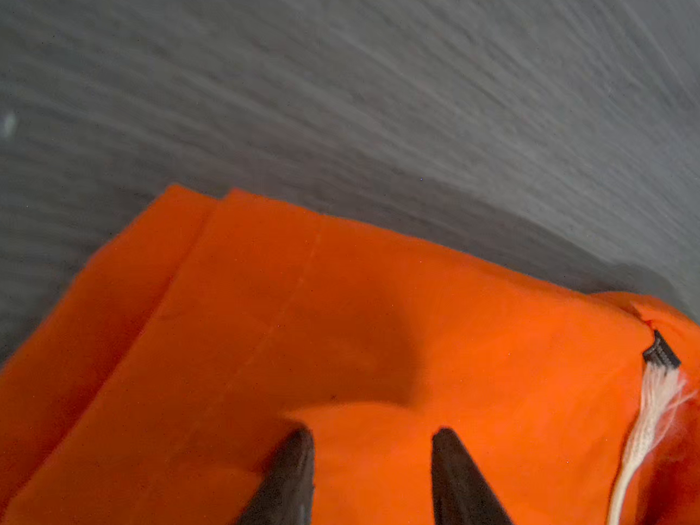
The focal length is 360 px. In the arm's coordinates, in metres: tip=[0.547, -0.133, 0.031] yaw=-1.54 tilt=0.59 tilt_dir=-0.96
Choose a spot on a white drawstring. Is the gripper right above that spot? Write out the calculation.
White drawstring: at (662, 379)
Spot straight below the gripper: (353, 443)
Gap right in the picture ~ 0.188 m
Gap up in the picture ~ -0.032 m (measured in the arm's xy plane; from this camera angle, the point appears above the landing spot)
Picture right, in the arm's axes = (cos(yaw), sin(yaw)) = (cos(-1.54), sin(-1.54)) = (0.031, -1.000)
Picture up, in the arm's axes = (-sin(yaw), cos(yaw)) = (1.000, 0.031)
Move = gap right * picture right + gap up * picture up = 0.188 * (0.031, -1.000) + (-0.032) * (1.000, 0.031) = (-0.026, -0.189) m
New position = tip + move = (0.547, -0.133) + (-0.026, -0.189) = (0.521, -0.322) m
Length of the move = sqrt((-0.026)**2 + (-0.189)**2) = 0.191 m
Lined up (within 0.02 m)? 0.191 >= 0.02, so no
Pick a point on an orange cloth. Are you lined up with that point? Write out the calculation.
Orange cloth: at (205, 287)
Spot straight below the gripper: (353, 443)
Gap right in the picture ~ -0.035 m
Gap up in the picture ~ 0.045 m
Picture right, in the arm's axes = (cos(yaw), sin(yaw)) = (cos(-1.54), sin(-1.54)) = (0.031, -1.000)
Picture up, in the arm's axes = (-sin(yaw), cos(yaw)) = (1.000, 0.031)
Move = gap right * picture right + gap up * picture up = -0.035 * (0.031, -1.000) + 0.045 * (1.000, 0.031) = (0.044, 0.036) m
New position = tip + move = (0.547, -0.133) + (0.044, 0.036) = (0.591, -0.097) m
Length of the move = sqrt(0.044**2 + 0.036**2) = 0.057 m
Lined up (within 0.02 m)? 0.057 >= 0.02, so no
